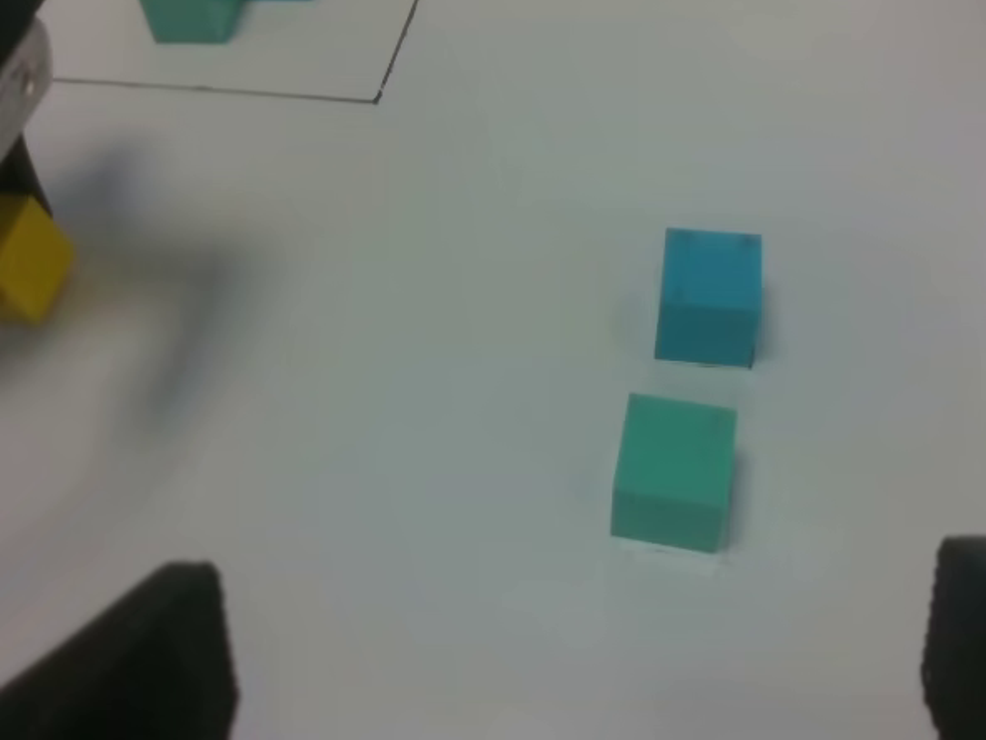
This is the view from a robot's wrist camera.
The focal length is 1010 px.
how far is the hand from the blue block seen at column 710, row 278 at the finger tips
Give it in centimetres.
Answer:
30 centimetres.
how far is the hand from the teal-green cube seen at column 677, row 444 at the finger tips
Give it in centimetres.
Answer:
25 centimetres.
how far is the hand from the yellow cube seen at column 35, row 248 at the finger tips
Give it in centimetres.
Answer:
39 centimetres.
